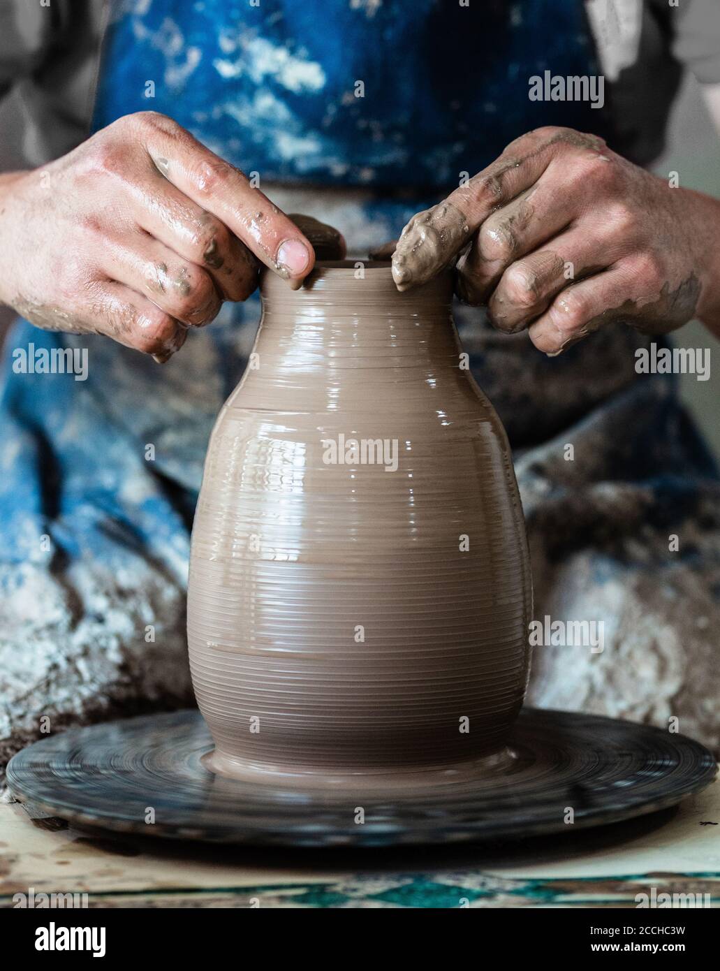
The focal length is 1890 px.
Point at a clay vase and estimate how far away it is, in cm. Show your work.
Location: (358, 542)
Endpoints: (354, 775), (358, 270)
Size in the image = sqrt((358 - 354)**2 + (775 - 270)**2) = 505 px
Actual size ~ 22.0 cm
Distance from the camera = focal length * actual size / size in the image = 1890 * 22.0 / 505 = 82.3 cm
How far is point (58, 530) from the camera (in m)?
1.113
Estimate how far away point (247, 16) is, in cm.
111.9
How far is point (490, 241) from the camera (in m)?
0.849
